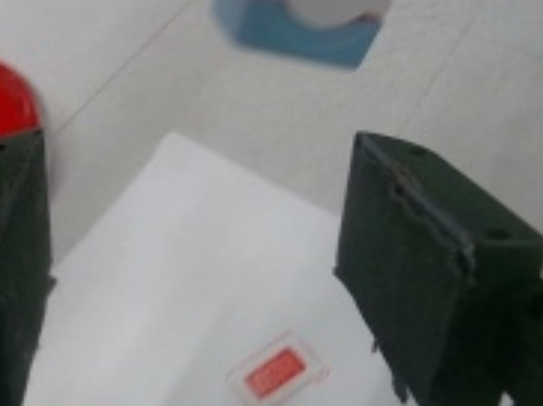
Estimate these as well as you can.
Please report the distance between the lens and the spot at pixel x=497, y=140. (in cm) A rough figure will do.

22 cm.

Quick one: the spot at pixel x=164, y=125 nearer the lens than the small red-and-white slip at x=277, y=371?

No.

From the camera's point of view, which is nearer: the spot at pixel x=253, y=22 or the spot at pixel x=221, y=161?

The spot at pixel x=253, y=22.

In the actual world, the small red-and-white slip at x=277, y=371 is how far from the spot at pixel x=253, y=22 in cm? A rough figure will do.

9 cm.

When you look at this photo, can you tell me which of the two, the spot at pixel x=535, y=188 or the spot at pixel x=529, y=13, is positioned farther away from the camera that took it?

The spot at pixel x=529, y=13.

